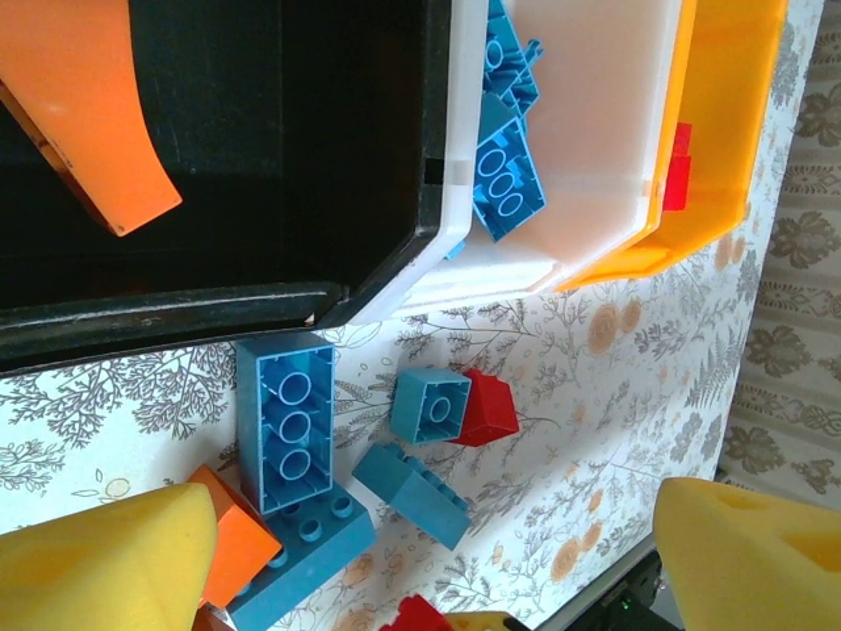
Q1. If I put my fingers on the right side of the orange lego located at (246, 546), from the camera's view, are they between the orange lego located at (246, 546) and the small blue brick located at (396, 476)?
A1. Yes.

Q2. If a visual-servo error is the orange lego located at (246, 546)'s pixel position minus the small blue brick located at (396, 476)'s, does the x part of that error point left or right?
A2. Left.

